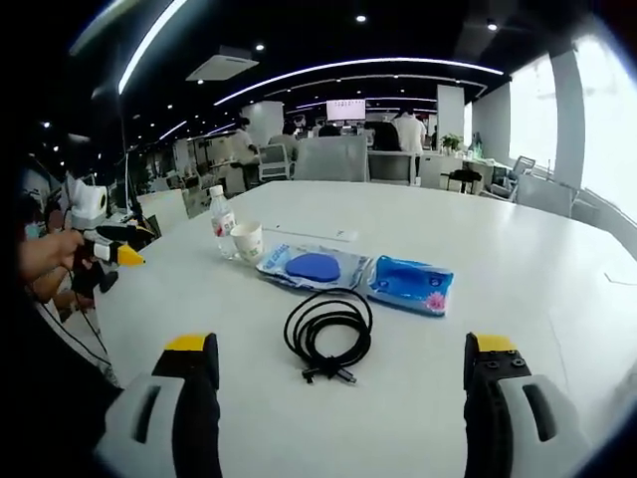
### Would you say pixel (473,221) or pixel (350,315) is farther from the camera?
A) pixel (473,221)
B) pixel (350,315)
A

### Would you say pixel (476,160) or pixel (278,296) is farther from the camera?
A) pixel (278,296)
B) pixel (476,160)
B

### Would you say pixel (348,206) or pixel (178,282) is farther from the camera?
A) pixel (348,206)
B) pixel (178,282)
A

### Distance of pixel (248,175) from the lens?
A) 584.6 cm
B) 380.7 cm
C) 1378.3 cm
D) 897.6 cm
B

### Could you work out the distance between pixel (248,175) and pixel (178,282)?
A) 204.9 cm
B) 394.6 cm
B

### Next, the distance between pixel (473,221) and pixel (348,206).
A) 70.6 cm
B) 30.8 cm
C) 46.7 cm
C

